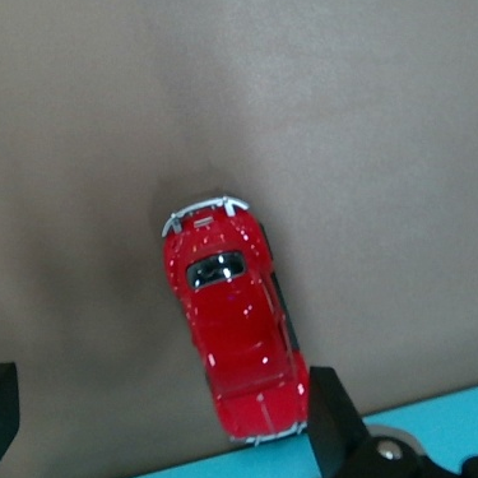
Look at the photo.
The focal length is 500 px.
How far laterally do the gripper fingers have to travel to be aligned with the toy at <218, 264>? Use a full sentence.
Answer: The lateral shift required before the jaws line up with the toy at <218, 264> is 1.8 centimeters right.
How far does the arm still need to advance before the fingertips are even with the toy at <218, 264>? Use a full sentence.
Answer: Counting only the direction the gripper points, the toy at <218, 264> is ahead of the jaw tips by 4.0 centimeters.
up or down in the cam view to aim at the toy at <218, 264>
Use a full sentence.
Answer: In the camera picture, the jaws need to travel toward the toy at <218, 264> by going up.
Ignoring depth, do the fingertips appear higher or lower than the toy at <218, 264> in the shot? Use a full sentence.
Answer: In the shot, the fingertips appear lower than the toy at <218, 264>.
